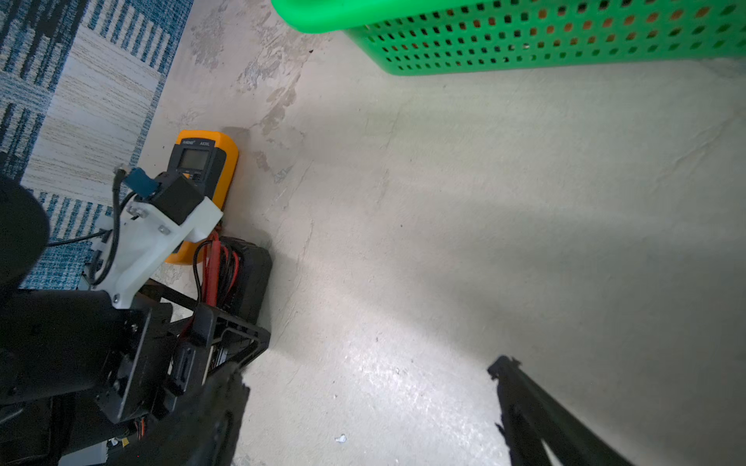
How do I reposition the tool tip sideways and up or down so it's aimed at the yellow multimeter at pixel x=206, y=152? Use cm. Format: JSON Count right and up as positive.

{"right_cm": -18.4, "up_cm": 3.0}

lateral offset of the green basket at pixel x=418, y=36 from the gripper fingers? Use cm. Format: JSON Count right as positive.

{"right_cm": 3.0}

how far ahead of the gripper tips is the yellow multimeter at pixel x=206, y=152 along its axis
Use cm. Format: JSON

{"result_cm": 23.4}

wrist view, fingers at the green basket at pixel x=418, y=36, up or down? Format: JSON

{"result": "up"}

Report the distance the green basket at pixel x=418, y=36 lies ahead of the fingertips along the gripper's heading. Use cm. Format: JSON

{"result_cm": 13.8}

